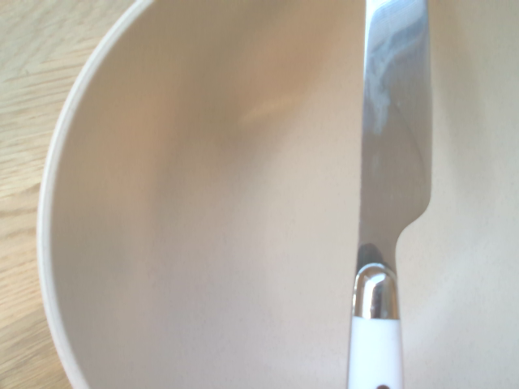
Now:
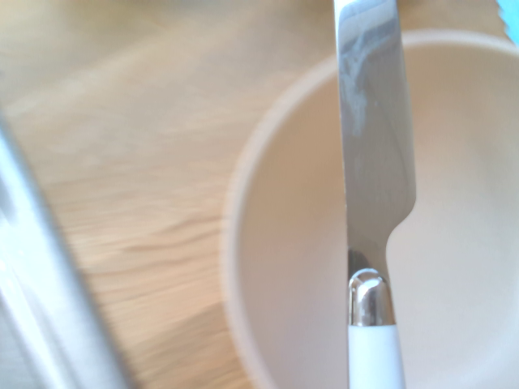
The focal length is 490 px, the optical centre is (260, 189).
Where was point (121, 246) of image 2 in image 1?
out of view
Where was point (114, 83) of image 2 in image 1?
out of view
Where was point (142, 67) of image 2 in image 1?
out of view
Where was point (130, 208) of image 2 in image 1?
out of view
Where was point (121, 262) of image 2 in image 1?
out of view
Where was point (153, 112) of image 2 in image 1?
out of view
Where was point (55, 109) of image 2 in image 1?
out of view
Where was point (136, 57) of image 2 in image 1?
out of view
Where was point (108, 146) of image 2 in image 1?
out of view
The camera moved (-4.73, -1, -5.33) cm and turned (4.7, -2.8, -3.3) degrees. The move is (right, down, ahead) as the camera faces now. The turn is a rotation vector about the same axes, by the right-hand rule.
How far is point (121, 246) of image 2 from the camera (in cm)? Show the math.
Same point in image 1: out of view, so can't triangulate
Depth by eye ≈ 27.5 cm
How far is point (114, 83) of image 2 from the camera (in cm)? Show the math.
Same point in image 1: out of view, so can't triangulate
Depth by eye ≈ 29.4 cm
